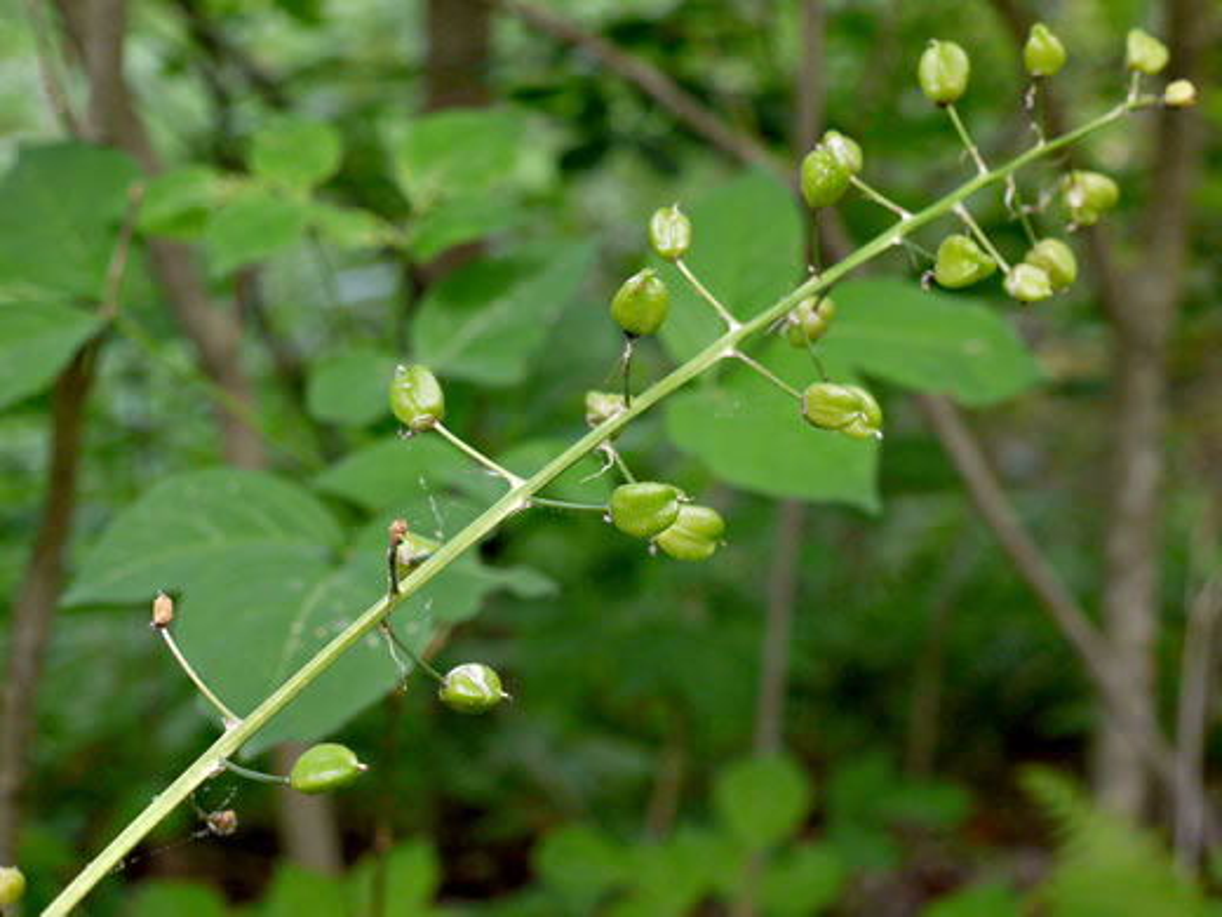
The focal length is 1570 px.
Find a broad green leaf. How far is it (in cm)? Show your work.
Position in the image: (203, 534)
Edges: (81, 565), (320, 504)
Apparent size = sqrt((320 - 81)^2 + (565 - 504)^2) = 247 px
True size: about 5.0 cm
Distance = focal length * true size / apparent size = 1570 * 5.0 / 247 = 31.8 cm
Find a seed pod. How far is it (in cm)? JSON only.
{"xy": [325, 770], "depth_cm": 20.2}
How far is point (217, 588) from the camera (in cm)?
28.8
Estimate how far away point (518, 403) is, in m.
0.428
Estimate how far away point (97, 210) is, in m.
0.360
